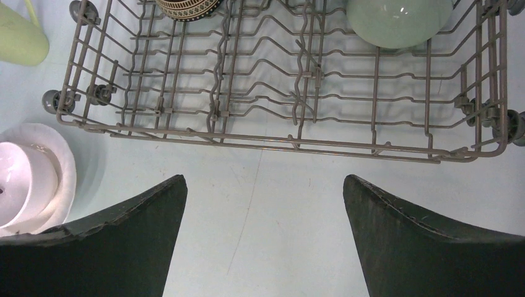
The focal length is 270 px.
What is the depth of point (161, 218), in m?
0.115
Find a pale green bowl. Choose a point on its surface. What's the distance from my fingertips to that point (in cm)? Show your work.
Where the fingertips would meet: pixel (263, 181), depth ≈ 14.9 cm
Pale green bowl: pixel (397, 21), depth ≈ 31.1 cm
Ahead = object depth − fingertip depth = 31.1 − 14.9 = 16.2 cm
Right of the fingertips ≈ 15.7 cm
Down from the fingertips ≈ -16.8 cm
Total distance = √(ahead² + right² + down²) = √(16.2² + 15.7² + (-16.8)²) = 28.1 cm
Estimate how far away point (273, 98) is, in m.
0.351
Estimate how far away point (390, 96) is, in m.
0.320
